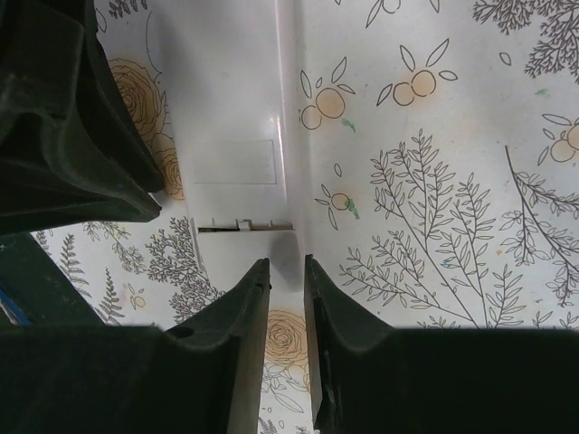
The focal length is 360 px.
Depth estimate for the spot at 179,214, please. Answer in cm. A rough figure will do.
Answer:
That's 19 cm.
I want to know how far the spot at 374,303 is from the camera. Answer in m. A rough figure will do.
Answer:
0.18 m.
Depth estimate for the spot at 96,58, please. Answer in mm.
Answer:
It's about 107 mm away.
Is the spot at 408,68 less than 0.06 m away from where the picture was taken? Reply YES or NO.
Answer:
NO.
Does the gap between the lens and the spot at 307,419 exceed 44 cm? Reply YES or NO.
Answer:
NO.
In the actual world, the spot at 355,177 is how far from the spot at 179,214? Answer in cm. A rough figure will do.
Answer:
About 9 cm.
